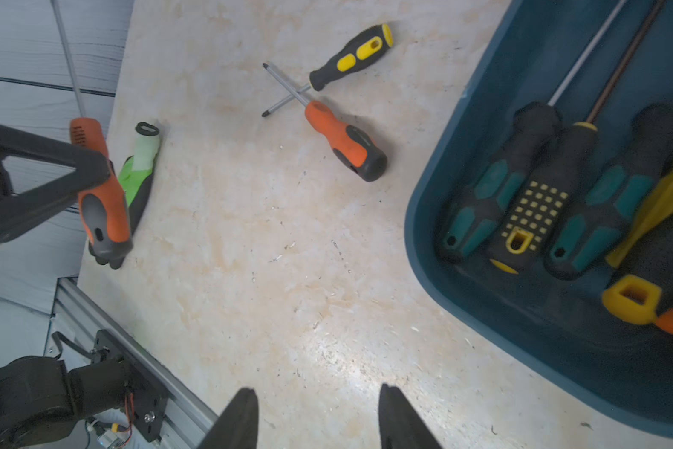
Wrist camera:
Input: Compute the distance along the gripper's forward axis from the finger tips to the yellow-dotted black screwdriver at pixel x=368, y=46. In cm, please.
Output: 22.2 centimeters
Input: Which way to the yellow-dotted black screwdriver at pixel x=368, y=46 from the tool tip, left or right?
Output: right
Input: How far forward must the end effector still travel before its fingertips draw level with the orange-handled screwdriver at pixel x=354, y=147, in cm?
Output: 17.8 centimeters
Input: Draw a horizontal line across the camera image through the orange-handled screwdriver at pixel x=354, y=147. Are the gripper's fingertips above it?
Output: no
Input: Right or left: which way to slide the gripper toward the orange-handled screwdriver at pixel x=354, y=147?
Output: right
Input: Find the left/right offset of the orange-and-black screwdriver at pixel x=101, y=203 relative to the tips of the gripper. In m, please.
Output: 0.139 meters left
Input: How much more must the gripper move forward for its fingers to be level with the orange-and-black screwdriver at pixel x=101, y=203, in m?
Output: 0.105 meters
